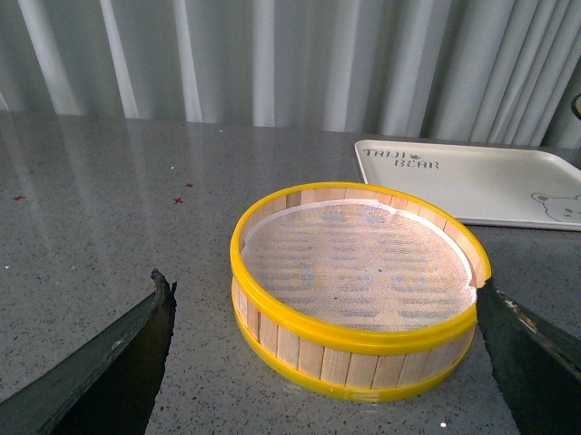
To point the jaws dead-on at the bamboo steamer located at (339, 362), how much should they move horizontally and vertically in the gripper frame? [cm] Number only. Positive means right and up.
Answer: (+2.4, -12.7)
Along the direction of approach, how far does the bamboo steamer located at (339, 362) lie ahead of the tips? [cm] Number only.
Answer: 8.1
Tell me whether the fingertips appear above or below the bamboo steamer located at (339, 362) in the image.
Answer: above
